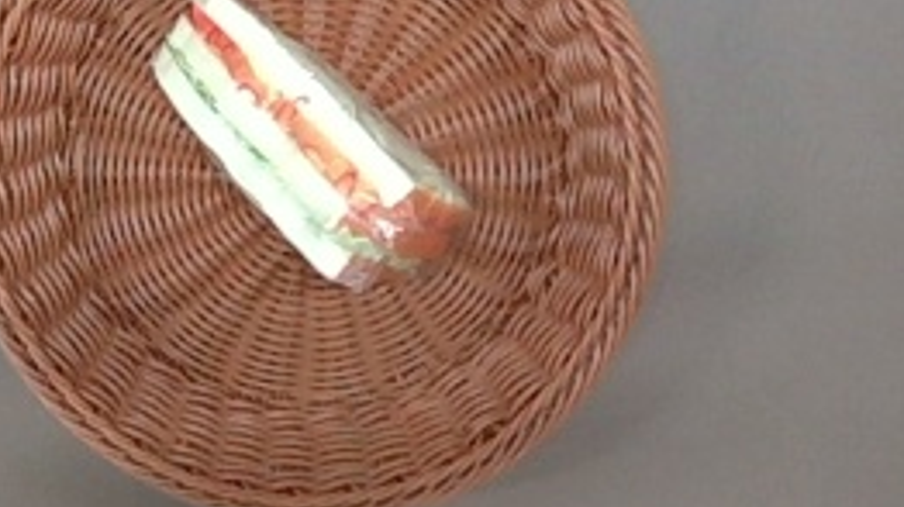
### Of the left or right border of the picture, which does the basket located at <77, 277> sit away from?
right

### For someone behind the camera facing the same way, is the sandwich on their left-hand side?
yes

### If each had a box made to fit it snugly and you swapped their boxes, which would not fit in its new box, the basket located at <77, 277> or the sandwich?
the basket

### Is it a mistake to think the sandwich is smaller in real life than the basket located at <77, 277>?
no

